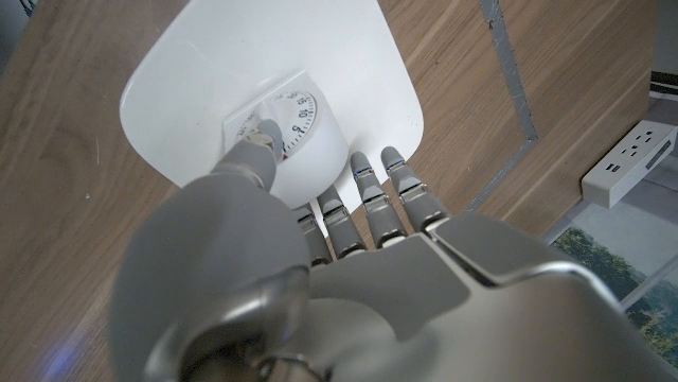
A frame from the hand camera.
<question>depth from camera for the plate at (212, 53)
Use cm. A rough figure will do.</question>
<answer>I'd estimate 17 centimeters.</answer>
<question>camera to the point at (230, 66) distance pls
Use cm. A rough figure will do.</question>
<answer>The point at (230, 66) sits about 18 centimeters away.</answer>
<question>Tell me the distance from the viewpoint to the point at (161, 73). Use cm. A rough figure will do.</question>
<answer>Maybe 16 centimeters.</answer>
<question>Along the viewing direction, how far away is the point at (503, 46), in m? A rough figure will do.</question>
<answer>That's 0.27 meters.</answer>
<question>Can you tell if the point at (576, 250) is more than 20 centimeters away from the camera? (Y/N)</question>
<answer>Y</answer>
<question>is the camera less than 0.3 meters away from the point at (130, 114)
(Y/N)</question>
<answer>Y</answer>
